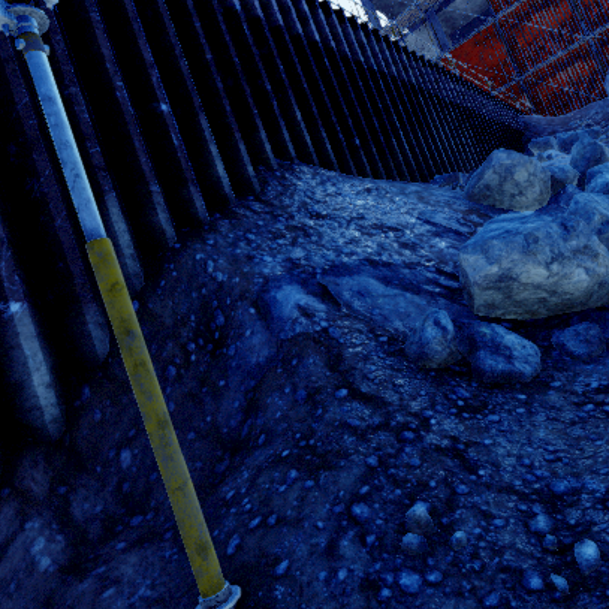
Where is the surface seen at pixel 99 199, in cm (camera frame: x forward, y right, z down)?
(459, -187, -98)

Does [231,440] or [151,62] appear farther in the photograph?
[151,62]

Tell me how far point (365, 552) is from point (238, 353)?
211 centimetres

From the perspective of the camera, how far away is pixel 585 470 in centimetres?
213

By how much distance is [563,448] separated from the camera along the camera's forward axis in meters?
2.32

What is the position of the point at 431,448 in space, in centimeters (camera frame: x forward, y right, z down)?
(253, 69, 76)

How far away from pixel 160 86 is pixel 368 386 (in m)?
4.36

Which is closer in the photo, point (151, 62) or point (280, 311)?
point (280, 311)

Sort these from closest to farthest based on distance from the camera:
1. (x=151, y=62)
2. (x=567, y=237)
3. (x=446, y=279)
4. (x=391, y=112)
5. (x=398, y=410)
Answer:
1. (x=398, y=410)
2. (x=567, y=237)
3. (x=446, y=279)
4. (x=151, y=62)
5. (x=391, y=112)

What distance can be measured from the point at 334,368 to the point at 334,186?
3.71 meters

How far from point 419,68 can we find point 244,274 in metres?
10.6

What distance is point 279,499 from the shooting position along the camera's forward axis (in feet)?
8.39

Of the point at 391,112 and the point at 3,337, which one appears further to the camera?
the point at 391,112

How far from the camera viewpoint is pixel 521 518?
1995 millimetres

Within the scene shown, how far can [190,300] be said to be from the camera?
14.6 feet

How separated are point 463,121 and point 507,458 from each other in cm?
1358

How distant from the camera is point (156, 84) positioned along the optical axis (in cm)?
546

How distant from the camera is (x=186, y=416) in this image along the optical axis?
3.69 meters

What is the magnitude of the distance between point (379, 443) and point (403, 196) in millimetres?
4637

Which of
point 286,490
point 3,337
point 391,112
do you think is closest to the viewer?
point 286,490

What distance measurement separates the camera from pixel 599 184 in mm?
5865

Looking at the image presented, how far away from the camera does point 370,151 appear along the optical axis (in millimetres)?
8786

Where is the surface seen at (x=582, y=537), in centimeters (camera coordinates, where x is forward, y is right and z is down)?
(181, 108, 90)
